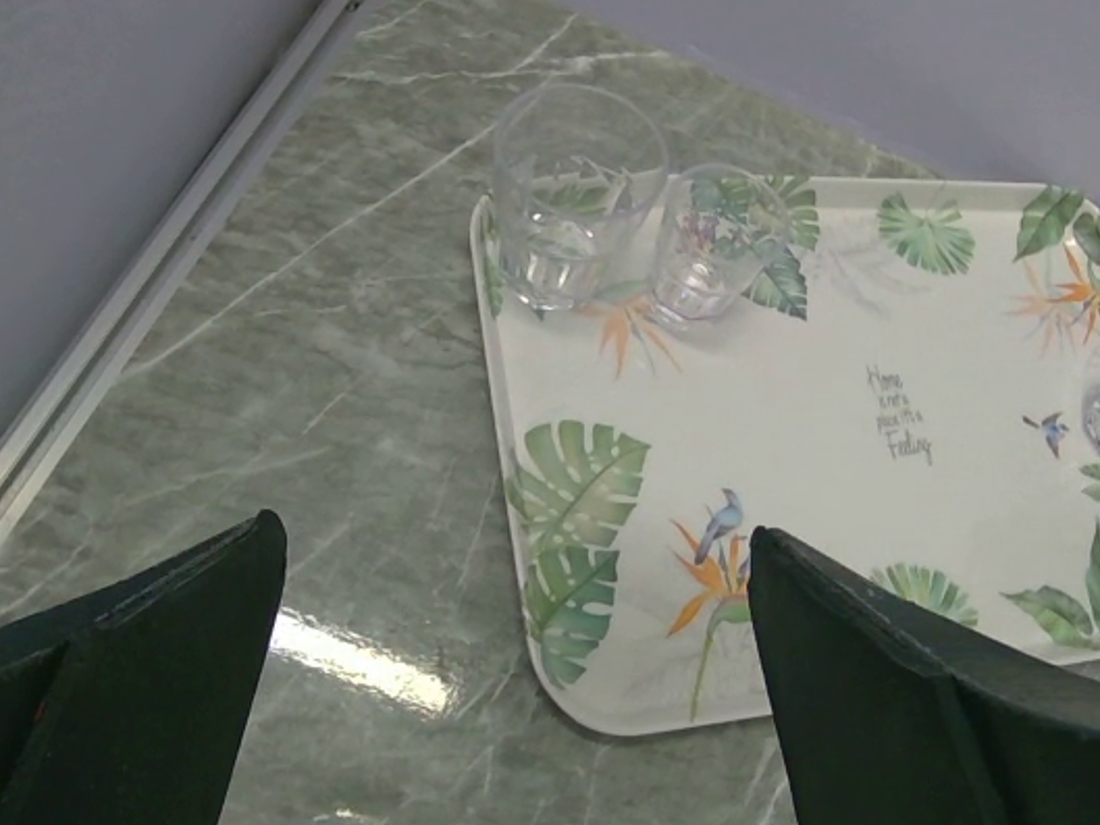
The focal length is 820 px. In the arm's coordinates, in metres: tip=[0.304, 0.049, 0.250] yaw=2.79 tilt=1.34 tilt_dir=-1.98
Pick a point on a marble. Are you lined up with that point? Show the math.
Marble: at (306, 383)
Where the gripper would land if lowered vertically: (417, 713)
Gap right in the picture ~ -0.068 m
Gap up in the picture ~ 0.155 m
Picture right, in the arm's axes = (cos(yaw), sin(yaw)) = (cos(2.79), sin(2.79)) = (-0.939, 0.344)
Picture up, in the arm's axes = (-sin(yaw), cos(yaw)) = (-0.344, -0.939)
Move = gap right * picture right + gap up * picture up = -0.068 * (-0.939, 0.344) + 0.155 * (-0.344, -0.939) = (0.011, -0.169) m
New position = tip + move = (0.304, 0.049) + (0.011, -0.169) = (0.315, -0.120) m
Distance to move = sqrt(0.011**2 + (-0.169)**2) = 0.169 m
Lined up (within 0.02 m)? 0.169 >= 0.02, so no
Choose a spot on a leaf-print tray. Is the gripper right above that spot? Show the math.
Leaf-print tray: at (878, 408)
Where the gripper would land if lowered vertically: (417, 713)
Gap right in the picture ~ 0.246 m
Gap up in the picture ~ 0.173 m
Picture right, in the arm's axes = (cos(yaw), sin(yaw)) = (cos(2.79), sin(2.79)) = (-0.939, 0.344)
Picture up, in the arm's axes = (-sin(yaw), cos(yaw)) = (-0.344, -0.939)
Move = gap right * picture right + gap up * picture up = 0.246 * (-0.939, 0.344) + 0.173 * (-0.344, -0.939) = (-0.291, -0.078) m
New position = tip + move = (0.304, 0.049) + (-0.291, -0.078) = (0.013, -0.029) m
Distance to move = sqrt((-0.291)**2 + (-0.078)**2) = 0.301 m
Lined up (within 0.02 m)? 0.301 >= 0.02, so no
